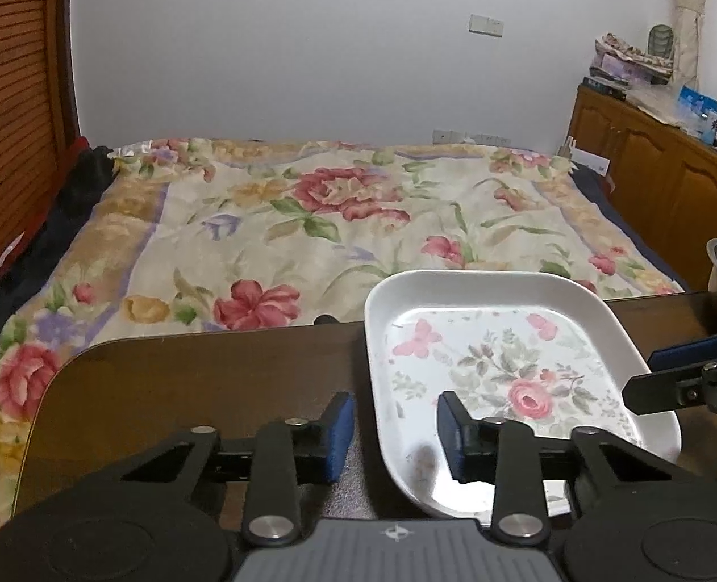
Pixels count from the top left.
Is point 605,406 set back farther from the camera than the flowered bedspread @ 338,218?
no
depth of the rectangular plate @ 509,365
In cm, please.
about 21.2 centimetres
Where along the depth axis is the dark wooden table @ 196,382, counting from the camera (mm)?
about 198 millimetres
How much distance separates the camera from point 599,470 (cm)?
about 6.9 centimetres
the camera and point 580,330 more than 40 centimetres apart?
no
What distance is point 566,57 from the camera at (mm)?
about 1725 millimetres
